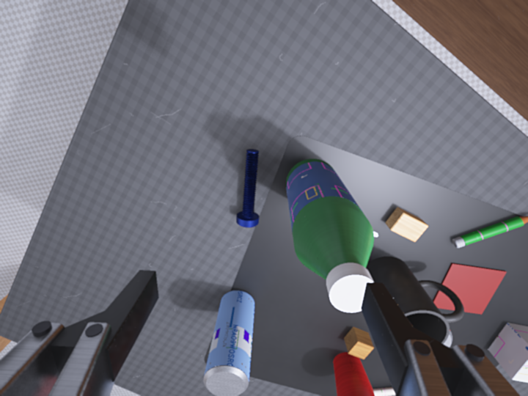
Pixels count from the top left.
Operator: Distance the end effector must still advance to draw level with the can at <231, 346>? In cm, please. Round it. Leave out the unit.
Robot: 16
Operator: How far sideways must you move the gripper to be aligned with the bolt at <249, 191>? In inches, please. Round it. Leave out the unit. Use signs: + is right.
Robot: -1
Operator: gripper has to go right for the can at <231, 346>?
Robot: No.
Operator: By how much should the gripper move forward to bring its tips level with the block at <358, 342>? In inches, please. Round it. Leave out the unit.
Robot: 9
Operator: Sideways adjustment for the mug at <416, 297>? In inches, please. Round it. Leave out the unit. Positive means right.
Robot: +7
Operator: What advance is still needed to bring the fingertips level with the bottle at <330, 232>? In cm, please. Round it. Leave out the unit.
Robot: 10
